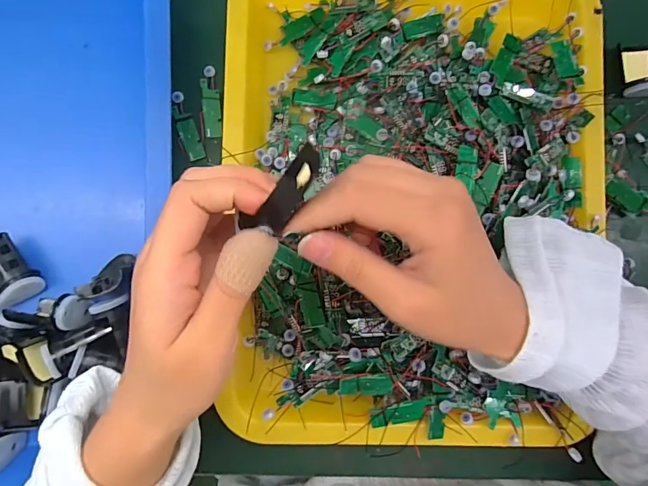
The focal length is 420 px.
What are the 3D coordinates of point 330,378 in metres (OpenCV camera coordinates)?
(0.004, 0.082, 0.261)

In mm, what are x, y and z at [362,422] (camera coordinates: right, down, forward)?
(25, 117, 280)

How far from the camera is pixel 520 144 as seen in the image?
27.9 cm

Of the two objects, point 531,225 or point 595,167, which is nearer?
point 531,225

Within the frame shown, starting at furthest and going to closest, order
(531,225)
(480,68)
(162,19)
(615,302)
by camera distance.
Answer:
(480,68) > (162,19) > (531,225) > (615,302)

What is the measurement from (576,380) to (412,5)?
26.2cm

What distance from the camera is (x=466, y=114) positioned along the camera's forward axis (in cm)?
28.5

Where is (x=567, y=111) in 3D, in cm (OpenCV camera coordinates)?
(16.6, -9.0, 28.1)

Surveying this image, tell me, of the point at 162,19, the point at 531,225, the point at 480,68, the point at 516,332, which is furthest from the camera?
the point at 480,68

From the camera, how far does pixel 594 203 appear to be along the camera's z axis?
0.942 feet

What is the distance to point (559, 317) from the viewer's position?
0.656 feet

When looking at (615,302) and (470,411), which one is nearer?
(615,302)

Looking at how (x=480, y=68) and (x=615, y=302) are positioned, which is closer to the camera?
(x=615, y=302)

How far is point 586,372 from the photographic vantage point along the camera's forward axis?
0.205m

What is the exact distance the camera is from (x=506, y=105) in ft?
0.942

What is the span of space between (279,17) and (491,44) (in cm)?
16.0

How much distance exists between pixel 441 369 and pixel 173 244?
188mm

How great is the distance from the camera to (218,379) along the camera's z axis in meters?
0.174

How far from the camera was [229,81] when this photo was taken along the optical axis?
0.278 meters

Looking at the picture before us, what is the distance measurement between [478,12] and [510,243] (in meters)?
0.183

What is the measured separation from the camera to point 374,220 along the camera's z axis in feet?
0.539

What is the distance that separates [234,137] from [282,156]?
0.119ft

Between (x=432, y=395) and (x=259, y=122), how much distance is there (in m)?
0.221
